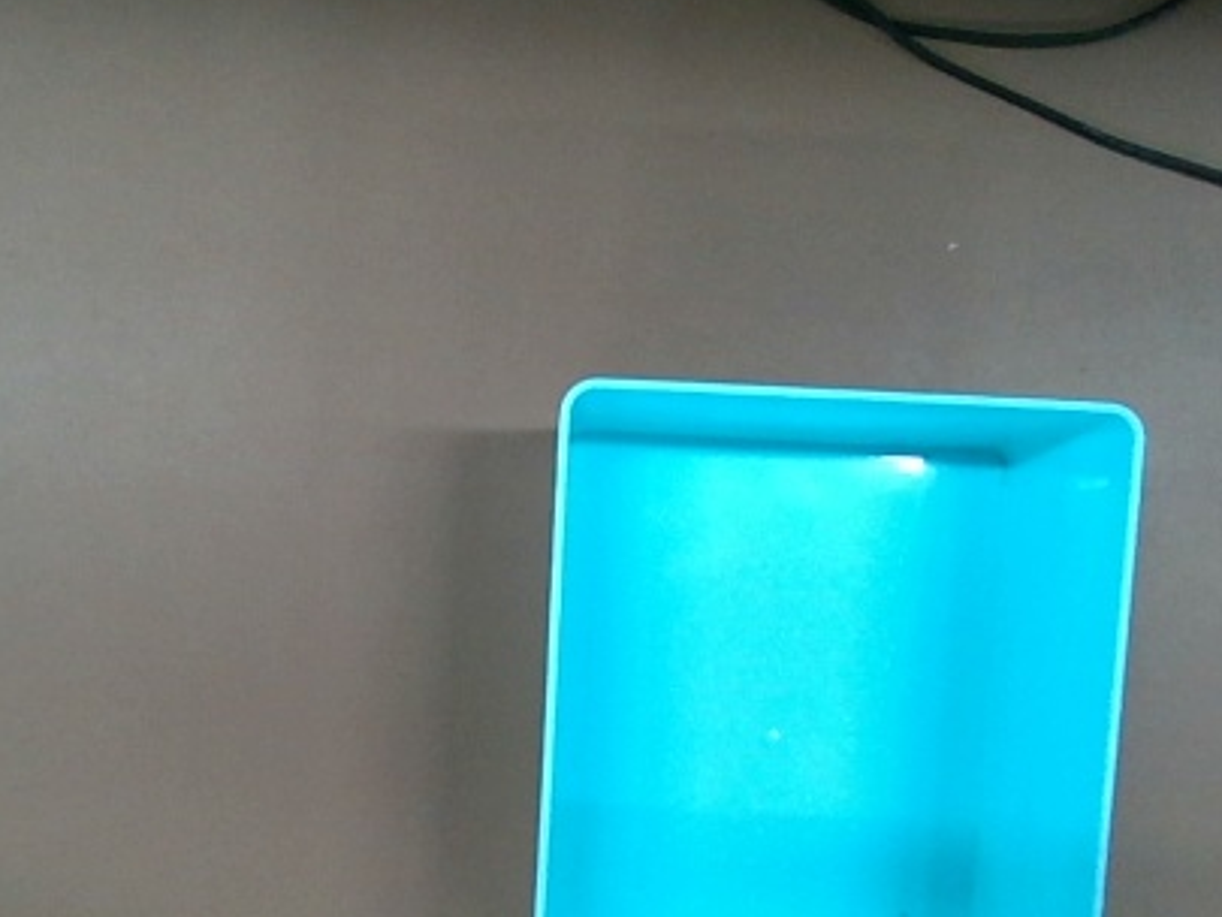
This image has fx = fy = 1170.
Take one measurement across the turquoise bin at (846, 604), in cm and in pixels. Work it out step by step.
Real span ≈ 25.0 cm
Edge pixels: (548, 752), (1112, 781)
Span in pixels = √((1112 - 548)² + (781 - 752)²) = 565 px
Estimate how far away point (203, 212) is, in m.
0.57
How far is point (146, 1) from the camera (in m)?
0.56
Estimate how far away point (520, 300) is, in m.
0.57
